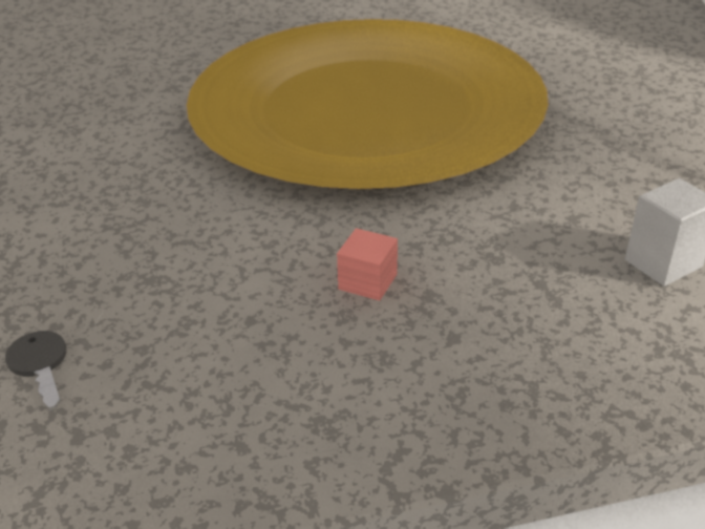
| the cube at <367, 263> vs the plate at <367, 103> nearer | the cube |
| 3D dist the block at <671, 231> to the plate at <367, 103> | 9 in |
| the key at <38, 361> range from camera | 16 in |
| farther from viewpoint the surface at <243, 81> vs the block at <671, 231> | the surface at <243, 81> |
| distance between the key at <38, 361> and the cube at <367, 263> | 6 in |
